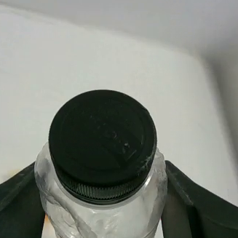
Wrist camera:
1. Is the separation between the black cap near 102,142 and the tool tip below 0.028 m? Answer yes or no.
no
